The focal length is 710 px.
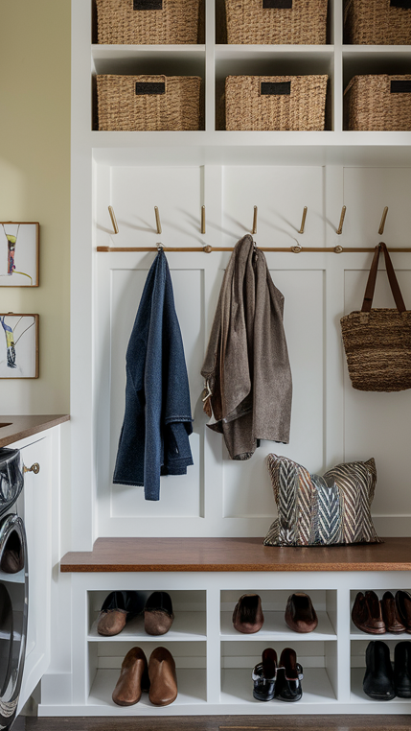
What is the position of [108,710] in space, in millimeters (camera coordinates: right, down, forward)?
(-321, 1141, 2398)

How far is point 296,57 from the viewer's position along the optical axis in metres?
2.57

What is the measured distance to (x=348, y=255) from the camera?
2705 mm

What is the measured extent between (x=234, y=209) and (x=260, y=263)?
0.80 ft

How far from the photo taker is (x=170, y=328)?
2.57 metres

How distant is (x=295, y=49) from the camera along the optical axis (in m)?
2.45

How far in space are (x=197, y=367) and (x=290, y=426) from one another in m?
0.42

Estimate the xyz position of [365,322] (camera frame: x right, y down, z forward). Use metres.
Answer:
(0.58, -0.16, 2.58)

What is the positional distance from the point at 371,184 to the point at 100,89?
41.9 inches

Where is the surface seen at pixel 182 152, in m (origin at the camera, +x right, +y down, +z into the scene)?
(-0.08, -0.76, 2.52)

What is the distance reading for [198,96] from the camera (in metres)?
2.51

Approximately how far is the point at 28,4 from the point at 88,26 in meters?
0.47

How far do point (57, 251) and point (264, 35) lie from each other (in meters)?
1.11

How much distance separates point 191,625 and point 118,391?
87 centimetres

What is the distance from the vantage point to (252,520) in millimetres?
2703

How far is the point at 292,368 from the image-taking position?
2709 mm

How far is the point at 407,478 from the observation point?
2.72 meters

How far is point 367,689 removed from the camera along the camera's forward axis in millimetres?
2425
